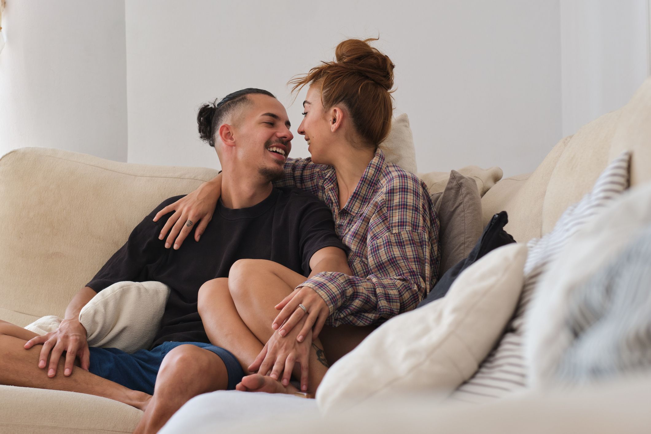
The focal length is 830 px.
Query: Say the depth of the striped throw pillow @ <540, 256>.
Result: About 5 feet.
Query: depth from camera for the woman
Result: About 8 feet.
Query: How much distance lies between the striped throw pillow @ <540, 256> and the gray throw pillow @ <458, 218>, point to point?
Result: About 3 feet.
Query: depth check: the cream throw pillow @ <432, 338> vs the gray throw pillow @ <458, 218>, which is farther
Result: The gray throw pillow.
